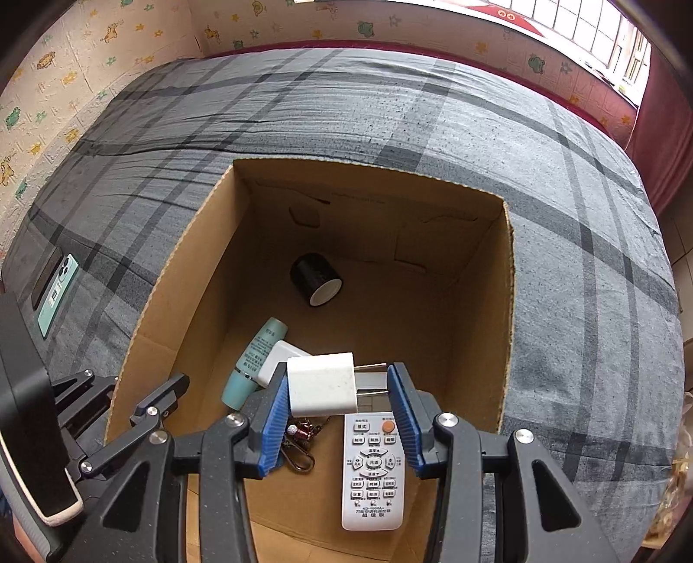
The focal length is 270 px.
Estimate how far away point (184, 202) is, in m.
0.331
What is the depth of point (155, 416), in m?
0.125
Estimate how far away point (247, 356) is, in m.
0.209
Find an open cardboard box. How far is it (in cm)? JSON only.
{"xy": [477, 303], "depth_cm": 18.2}
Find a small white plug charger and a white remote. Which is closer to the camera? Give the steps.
Small white plug charger: at (323, 383), depth ≈ 10.8 cm
White remote: at (375, 468), depth ≈ 17.1 cm
Comparison: 10.8 < 17.1
Closer: small white plug charger
